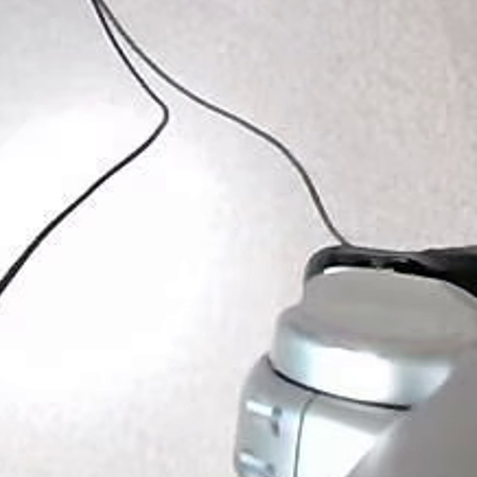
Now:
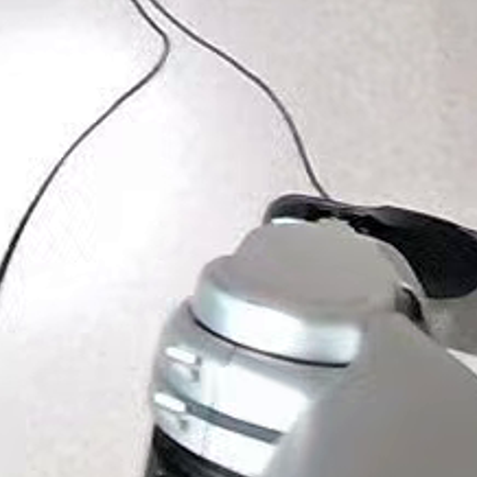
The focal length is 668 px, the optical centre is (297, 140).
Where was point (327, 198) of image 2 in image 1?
[363, 247]
